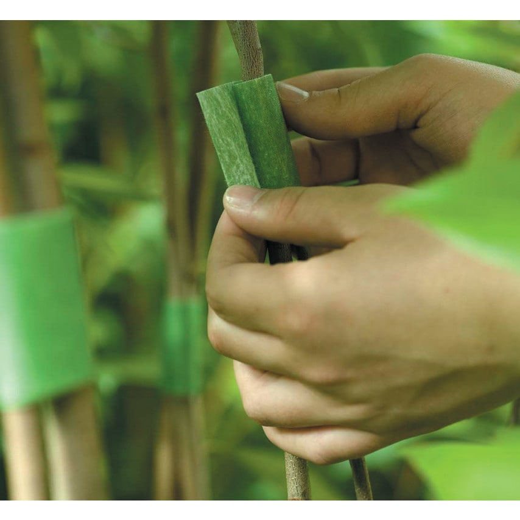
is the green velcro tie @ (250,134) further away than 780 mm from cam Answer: no
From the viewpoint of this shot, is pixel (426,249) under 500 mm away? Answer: yes
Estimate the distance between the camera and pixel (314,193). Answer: The z-distance from the camera to pixel (314,193) is 306 mm.
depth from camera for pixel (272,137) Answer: The picture puts pixel (272,137) at a depth of 318 mm.
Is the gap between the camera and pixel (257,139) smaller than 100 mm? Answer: no
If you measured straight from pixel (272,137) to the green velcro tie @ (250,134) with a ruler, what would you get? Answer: Between pixel (272,137) and the green velcro tie @ (250,134), the distance is 8 mm.
